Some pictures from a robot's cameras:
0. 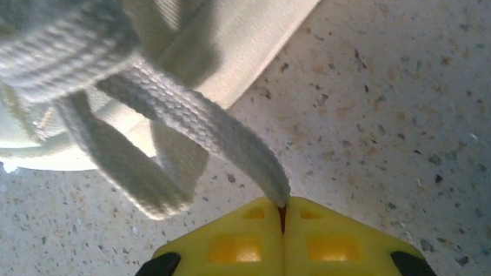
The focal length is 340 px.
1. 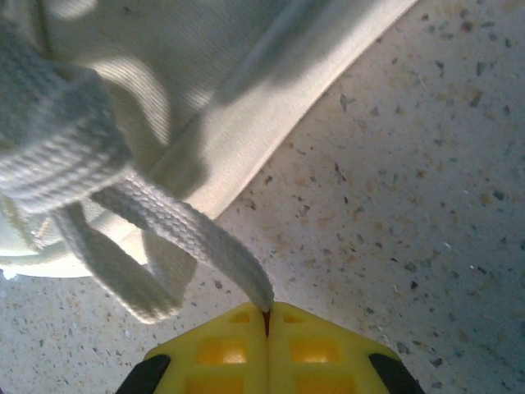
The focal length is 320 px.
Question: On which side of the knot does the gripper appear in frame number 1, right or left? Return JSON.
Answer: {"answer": "right"}

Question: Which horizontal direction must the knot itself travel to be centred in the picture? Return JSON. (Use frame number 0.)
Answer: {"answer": "right"}

